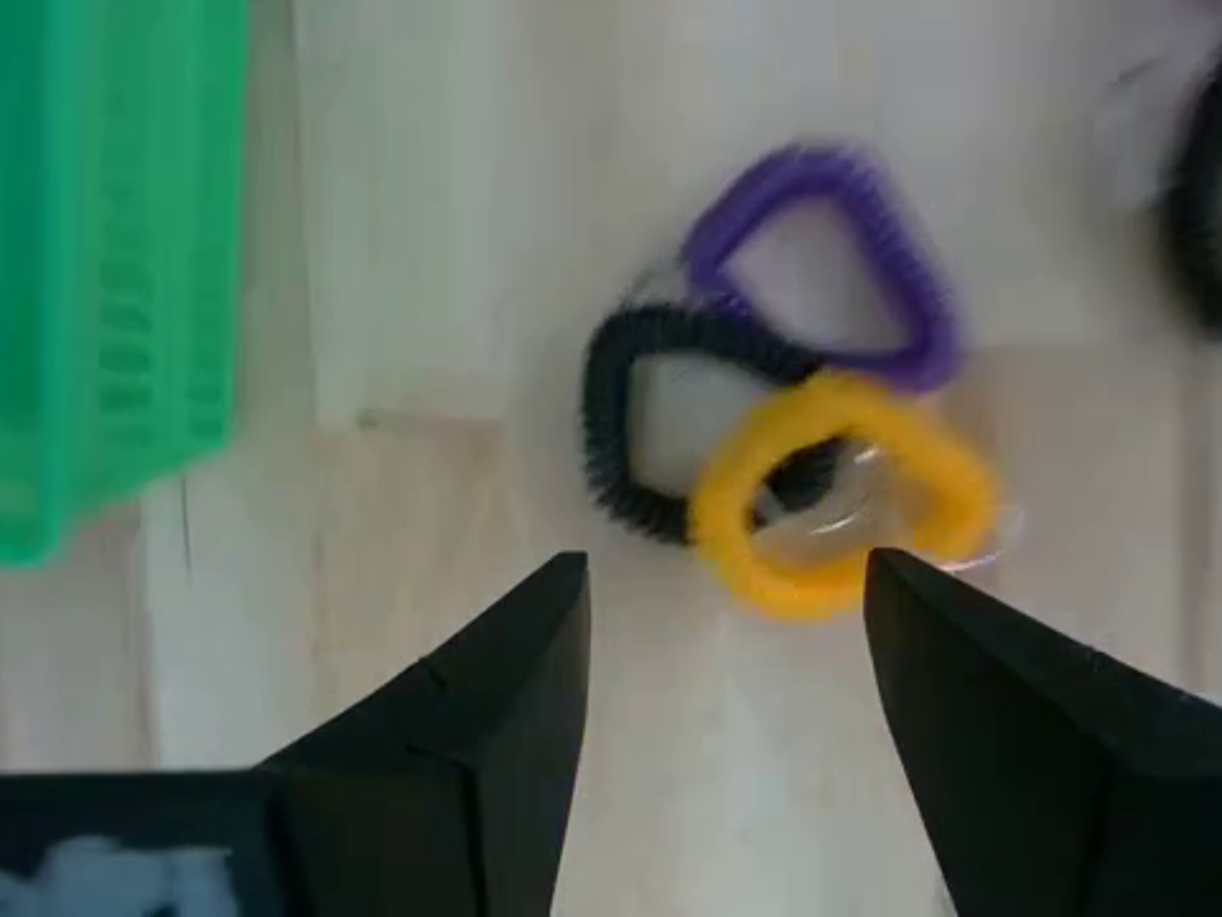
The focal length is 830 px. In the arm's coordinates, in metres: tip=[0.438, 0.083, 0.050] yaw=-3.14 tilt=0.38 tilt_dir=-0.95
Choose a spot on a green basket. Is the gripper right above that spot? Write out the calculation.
Green basket: at (49, 255)
Going straight down, the gripper lands at: (783, 532)
Offset right in the picture: about -0.108 m
Offset up in the picture: about 0.047 m
Picture right, in the arm's axes = (cos(yaw), sin(yaw)) = (cos(-3.14), sin(-3.14)) = (-1.000, -0.002)
Picture up, in the arm's axes = (-sin(yaw), cos(yaw)) = (0.002, -1.000)
Move = offset right * picture right + offset up * picture up = -0.108 * (-1.000, -0.002) + 0.047 * (0.002, -1.000) = (0.108, -0.047) m
New position = tip + move = (0.438, 0.083) + (0.108, -0.047) = (0.546, 0.036) m
Length of the move = sqrt(0.108^2 + (-0.047)^2) = 0.118 m
Lined up (within 0.02 m)? 0.118 >= 0.02, so no
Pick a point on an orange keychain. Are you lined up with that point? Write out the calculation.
Orange keychain: at (836, 497)
Going straight down, the gripper lands at: (783, 532)
Offset right in the picture: about 0.010 m
Offset up in the picture: about 0.007 m
Picture right, in the arm's axes = (cos(yaw), sin(yaw)) = (cos(-3.14), sin(-3.14)) = (-1.000, -0.002)
Picture up, in the arm's axes = (-sin(yaw), cos(yaw)) = (0.002, -1.000)
Move = offset right * picture right + offset up * picture up = 0.010 * (-1.000, -0.002) + 0.007 * (0.002, -1.000) = (-0.010, -0.007) m
New position = tip + move = (0.438, 0.083) + (-0.010, -0.007) = (0.428, 0.076) m
Length of the move = sqrt((-0.010)^2 + (-0.007)^2) = 0.012 m
Lined up (within 0.02 m)? 0.012 < 0.02, so yes
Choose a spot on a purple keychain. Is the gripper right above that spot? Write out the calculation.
Purple keychain: at (823, 255)
Going straight down, the gripper lands at: (783, 532)
Offset right in the picture: about 0.007 m
Offset up in the picture: about 0.053 m
Picture right, in the arm's axes = (cos(yaw), sin(yaw)) = (cos(-3.14), sin(-3.14)) = (-1.000, -0.002)
Picture up, in the arm's axes = (-sin(yaw), cos(yaw)) = (0.002, -1.000)
Move = offset right * picture right + offset up * picture up = 0.007 * (-1.000, -0.002) + 0.053 * (0.002, -1.000) = (-0.007, -0.053) m
New position = tip + move = (0.438, 0.083) + (-0.007, -0.053) = (0.431, 0.030) m
Length of the move = sqrt((-0.007)^2 + (-0.053)^2) = 0.053 m
Lined up (within 0.02 m)? 0.053 >= 0.02, so no
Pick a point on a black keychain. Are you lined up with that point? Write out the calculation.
Black keychain: at (617, 419)
Going straight down, the gripper lands at: (783, 532)
Offset right in the picture: about -0.033 m
Offset up in the picture: about 0.022 m
Picture right, in the arm's axes = (cos(yaw), sin(yaw)) = (cos(-3.14), sin(-3.14)) = (-1.000, -0.002)
Picture up, in the arm's axes = (-sin(yaw), cos(yaw)) = (0.002, -1.000)
Move = offset right * picture right + offset up * picture up = -0.033 * (-1.000, -0.002) + 0.022 * (0.002, -1.000) = (0.033, -0.022) m
New position = tip + move = (0.438, 0.083) + (0.033, -0.022) = (0.471, 0.061) m
Length of the move = sqrt(0.033^2 + (-0.022)^2) = 0.040 m
Lined up (within 0.02 m)? 0.040 >= 0.02, so no
